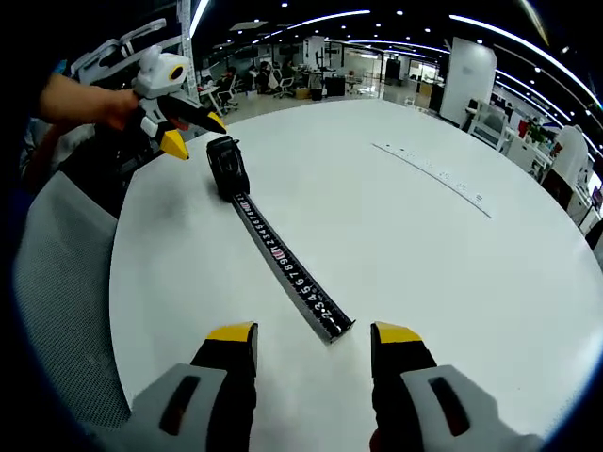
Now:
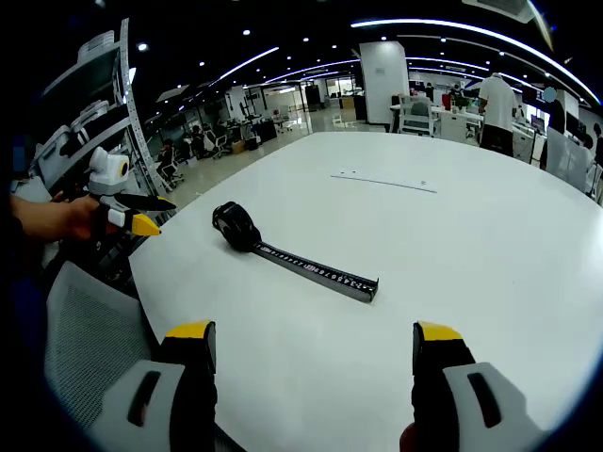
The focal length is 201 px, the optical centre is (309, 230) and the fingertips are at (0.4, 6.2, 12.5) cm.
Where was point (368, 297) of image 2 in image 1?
[329, 336]
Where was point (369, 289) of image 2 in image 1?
[337, 327]
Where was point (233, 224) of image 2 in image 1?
[217, 162]
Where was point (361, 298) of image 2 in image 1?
[321, 335]
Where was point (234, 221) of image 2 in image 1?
[218, 159]
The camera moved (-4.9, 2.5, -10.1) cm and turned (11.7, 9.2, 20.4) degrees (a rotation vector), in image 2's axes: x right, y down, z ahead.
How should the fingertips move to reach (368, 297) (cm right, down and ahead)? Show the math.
Same point in image 1: (329, 336)
Lens distortion: small
With the camera's turn undone = (329, 336) rotated by (-11.7, -9.2, -20.4) degrees = (345, 382)
Disparity in y = 382 − 297 = 85 px
Pixels from centre = 382 − 230 = 152 px
Depth = (focal length × move down − pixels from centre × move ahead) / disparity = (201 × 2.5 − 152 × (-10.1)) / 85 = (502.5 − (-1535.2)) / 85 = 2037.7 / 85 = 24.0 cm
Right of the camera ≈ 7.6 cm
Down from the camera ≈ 8.5 cm
From the fingertips = (right, down, depth) − fingertips = (7.6, 8.5, 24.0) − (0.4, 6.2, 12.5) = (7.2, 2.3, 11.5) cm
Between the fingers? no
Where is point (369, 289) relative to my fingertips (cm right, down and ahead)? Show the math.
Same point in image 1: (337, 327)
Lens distortion: small
With the camera's turn undone = (337, 327) rotated by (-11.7, -9.2, -20.4) degrees = (349, 367)
Disparity in y = 367 − 289 = 78 px
Pixels from centre = 367 − 230 = 137 px
Depth = (focal length × move down − pixels from centre × move ahead) / disparity = (201 × 2.5 − 137 × (-10.1)) / 78 = (502.5 − (-1383.7)) / 78 = 1886.2 / 78 = 24.2 cm
Right of the camera ≈ 7.7 cm
Down from the camera ≈ 7.5 cm
From the fingertips = (right, down, depth) − fingertips = (7.7, 7.5, 24.2) − (0.4, 6.2, 12.5) = (7.3, 1.3, 11.7) cm
Between the fingers? no
